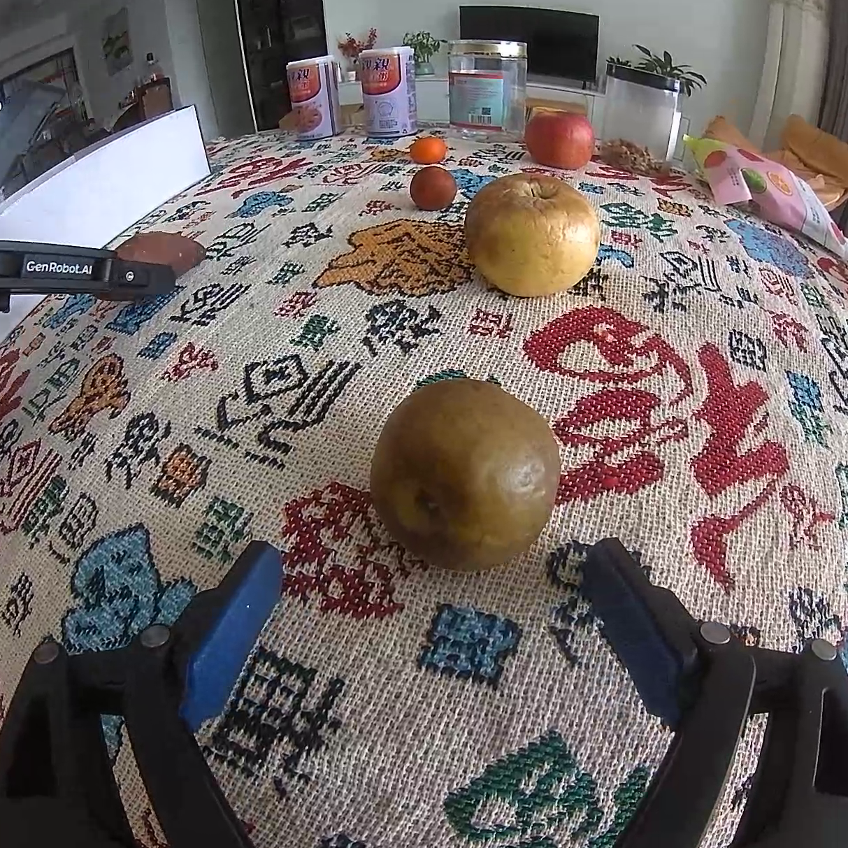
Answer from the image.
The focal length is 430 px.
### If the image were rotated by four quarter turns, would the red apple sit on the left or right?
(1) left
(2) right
(2)

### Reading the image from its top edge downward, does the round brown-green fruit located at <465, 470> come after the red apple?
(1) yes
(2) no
(1)

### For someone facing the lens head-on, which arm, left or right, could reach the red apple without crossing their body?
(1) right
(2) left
(2)

